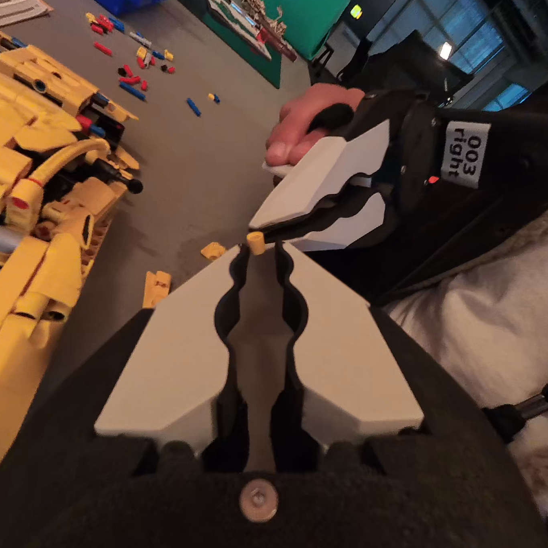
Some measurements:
| measured depth of the grey table at pixel (198, 156) (inches) | 12.5 |
| depth to pixel (472, 232) (inches) | 10.5 |
| camera depth of pixel (449, 245) (inches) | 11.2 |
| camera-to-pixel (274, 96) distance (inches) | 25.1 |
| pixel (422, 213) distance from lens (inches) | 12.6 |
| pixel (350, 292) depth estimate (inches) | 4.0 |
